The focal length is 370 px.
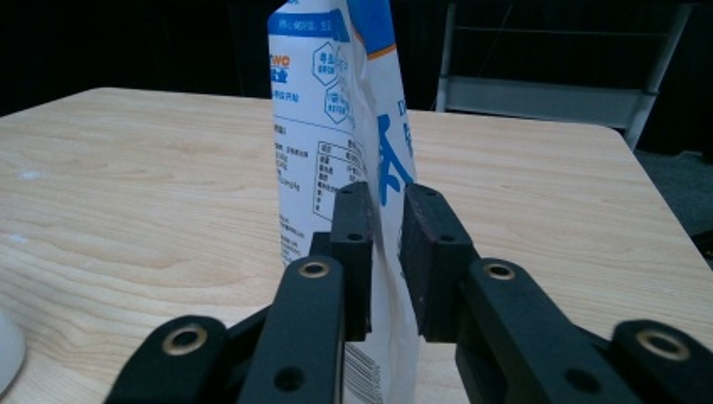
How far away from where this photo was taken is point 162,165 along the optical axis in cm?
37.1

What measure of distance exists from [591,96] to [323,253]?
1.588 meters

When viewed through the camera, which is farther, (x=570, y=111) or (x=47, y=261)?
(x=570, y=111)

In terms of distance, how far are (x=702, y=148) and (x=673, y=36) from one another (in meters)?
0.586

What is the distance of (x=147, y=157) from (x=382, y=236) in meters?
0.363

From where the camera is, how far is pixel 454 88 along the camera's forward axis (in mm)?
1552

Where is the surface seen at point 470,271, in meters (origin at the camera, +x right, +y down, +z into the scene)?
(0.022, 0.014, 0.072)

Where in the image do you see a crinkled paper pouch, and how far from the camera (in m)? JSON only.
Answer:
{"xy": [343, 127], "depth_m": 0.112}

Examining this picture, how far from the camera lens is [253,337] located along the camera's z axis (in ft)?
0.213

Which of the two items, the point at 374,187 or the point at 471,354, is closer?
the point at 471,354

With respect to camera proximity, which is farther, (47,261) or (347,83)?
(47,261)

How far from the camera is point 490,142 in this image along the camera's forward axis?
1.264 feet

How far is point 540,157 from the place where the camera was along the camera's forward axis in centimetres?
35.2

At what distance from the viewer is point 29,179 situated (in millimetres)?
357

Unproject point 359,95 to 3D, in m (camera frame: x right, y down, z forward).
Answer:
(0.001, -0.031, 0.107)

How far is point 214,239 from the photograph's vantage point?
265 millimetres

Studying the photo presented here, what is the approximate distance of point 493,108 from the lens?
152.0 cm

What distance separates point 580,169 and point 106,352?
1.241 ft
